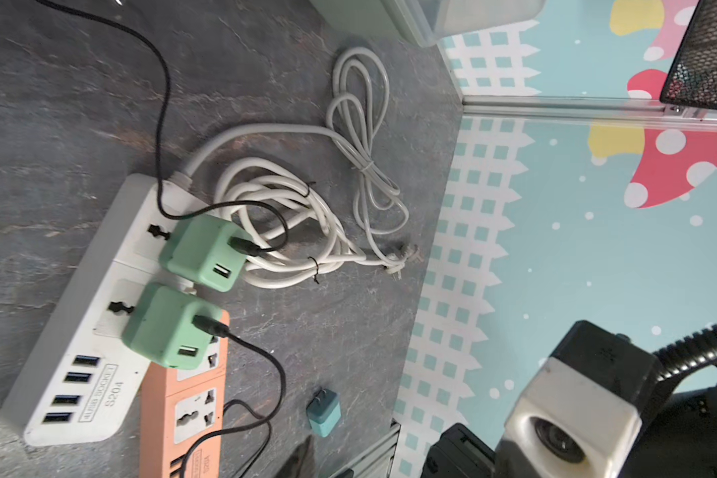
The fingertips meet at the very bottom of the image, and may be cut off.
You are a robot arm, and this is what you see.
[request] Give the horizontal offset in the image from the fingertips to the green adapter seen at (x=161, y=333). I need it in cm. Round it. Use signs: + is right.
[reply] -14
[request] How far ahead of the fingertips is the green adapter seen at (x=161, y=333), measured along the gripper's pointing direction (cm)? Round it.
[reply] 10
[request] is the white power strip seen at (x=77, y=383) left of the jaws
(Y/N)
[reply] Y
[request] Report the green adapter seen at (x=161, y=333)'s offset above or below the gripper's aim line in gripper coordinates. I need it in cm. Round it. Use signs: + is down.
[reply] 3
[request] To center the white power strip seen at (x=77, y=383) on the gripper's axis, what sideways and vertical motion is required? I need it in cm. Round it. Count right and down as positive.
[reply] -19, 5
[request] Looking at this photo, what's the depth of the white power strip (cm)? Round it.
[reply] 20
